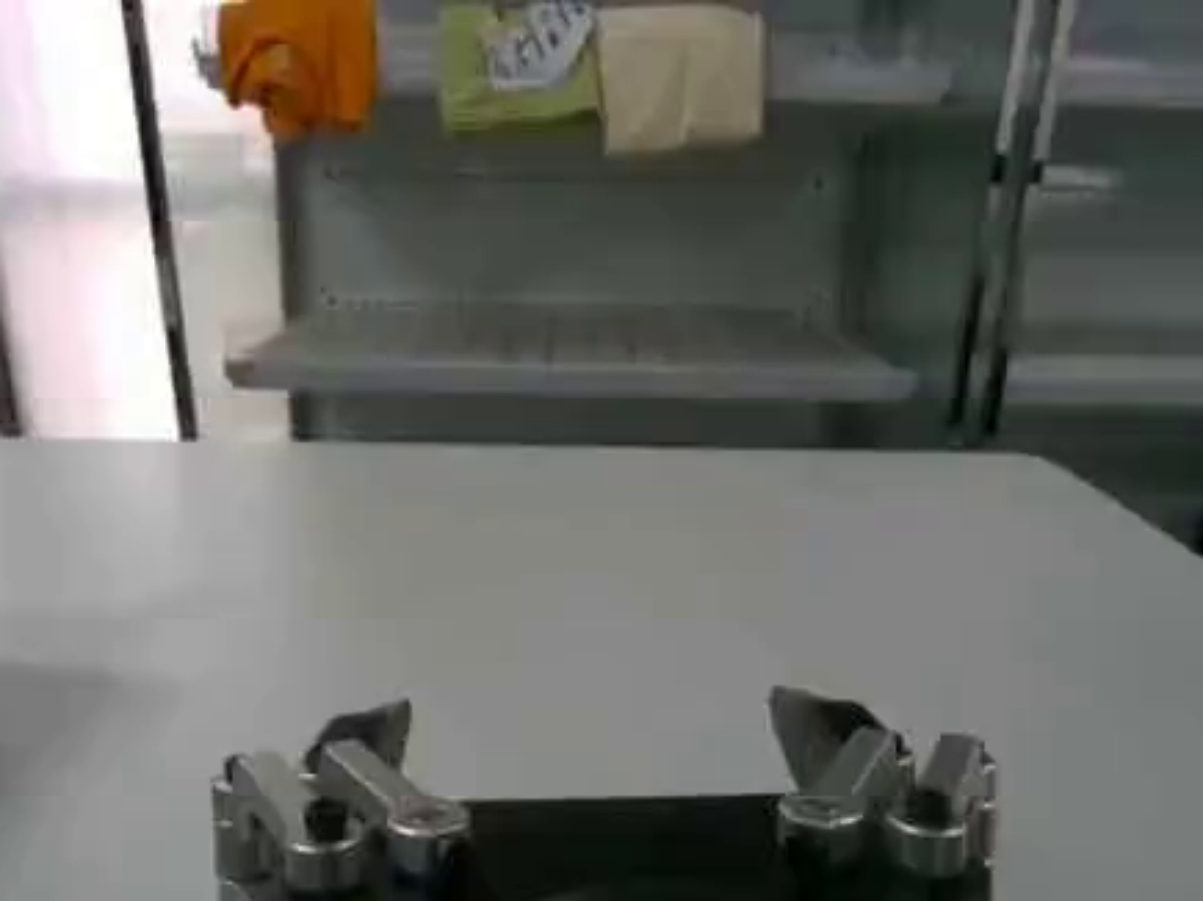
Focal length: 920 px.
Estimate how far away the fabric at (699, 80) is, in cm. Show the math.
Real span ≈ 18.8 cm
Endpoints: (601, 80), (761, 80)
Span in pixels = 761 − 601 = 160 px
Depth = focal length × real span ÷ span in pixels = 920 × 18.8 ÷ 160 = 108.1 cm
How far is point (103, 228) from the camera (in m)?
1.73
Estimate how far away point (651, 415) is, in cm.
155.1
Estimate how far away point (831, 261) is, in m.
1.50
